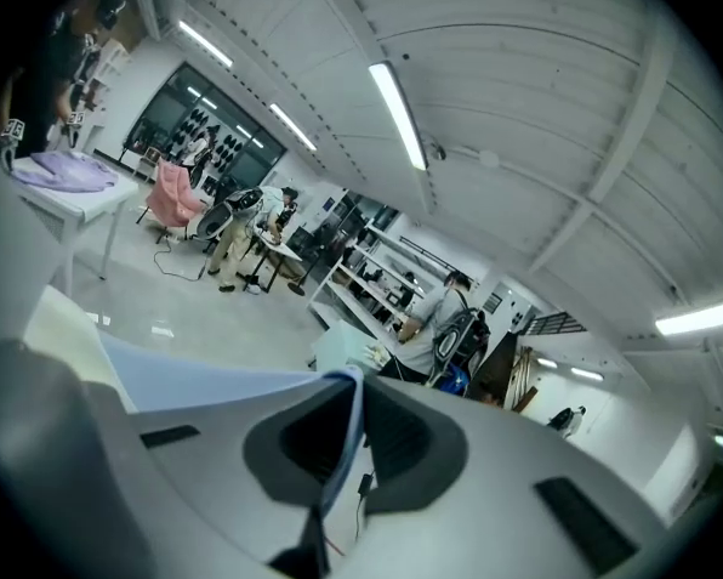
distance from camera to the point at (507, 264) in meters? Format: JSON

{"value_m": 2.30}

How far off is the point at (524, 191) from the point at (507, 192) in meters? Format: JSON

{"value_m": 0.22}

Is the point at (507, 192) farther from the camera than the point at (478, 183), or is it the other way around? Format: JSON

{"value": "point at (478, 183)"}

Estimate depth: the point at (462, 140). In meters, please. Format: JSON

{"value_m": 1.39}

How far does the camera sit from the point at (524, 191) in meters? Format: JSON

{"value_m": 1.35}

